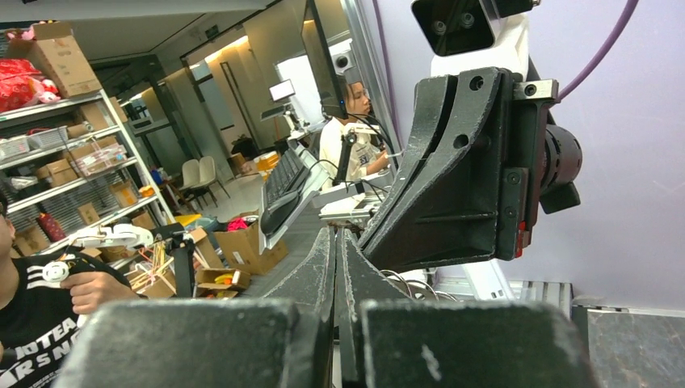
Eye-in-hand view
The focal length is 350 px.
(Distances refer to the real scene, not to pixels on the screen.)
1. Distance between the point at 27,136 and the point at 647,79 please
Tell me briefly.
Looks like 3.64 m.
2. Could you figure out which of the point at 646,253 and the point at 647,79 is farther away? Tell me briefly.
My answer is the point at 646,253.
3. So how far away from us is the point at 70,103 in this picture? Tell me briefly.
Roughly 2.88 m.
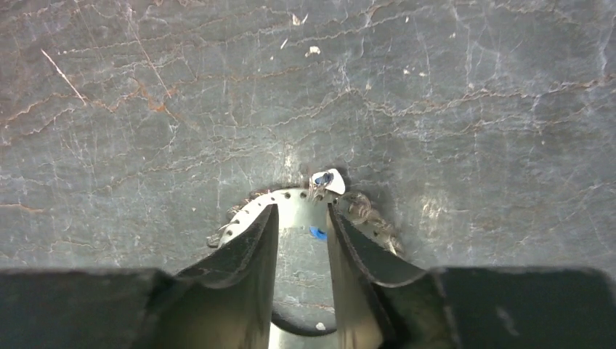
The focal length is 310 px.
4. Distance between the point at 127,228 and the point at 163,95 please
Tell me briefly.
Looks like 0.12 m.
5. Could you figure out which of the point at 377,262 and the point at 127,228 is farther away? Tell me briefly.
My answer is the point at 127,228.
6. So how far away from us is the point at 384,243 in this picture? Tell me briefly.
Roughly 0.21 m.
